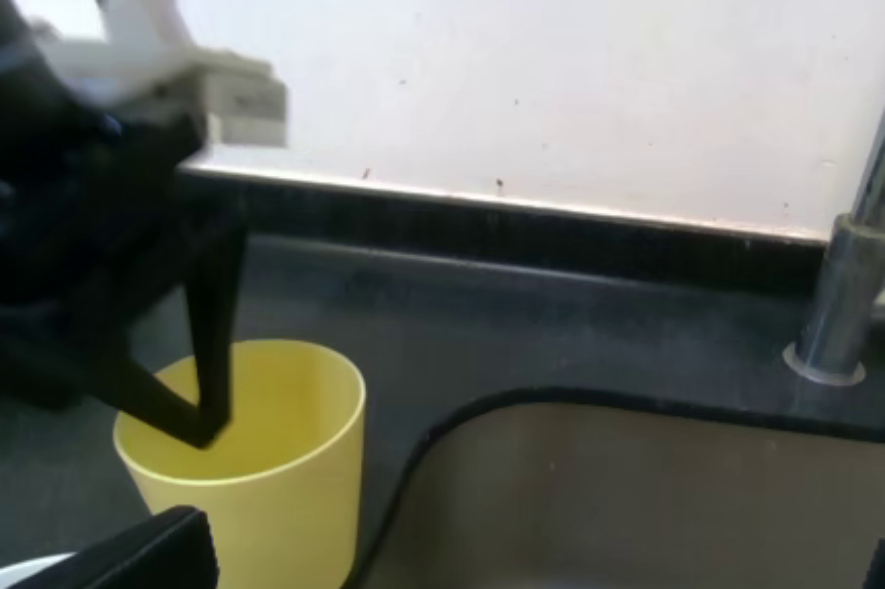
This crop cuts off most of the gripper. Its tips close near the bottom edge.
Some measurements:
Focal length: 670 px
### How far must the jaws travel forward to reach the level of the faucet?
267 millimeters

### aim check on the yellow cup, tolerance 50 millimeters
no

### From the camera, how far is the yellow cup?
200 millimeters

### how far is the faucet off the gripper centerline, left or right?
176 millimeters to the right

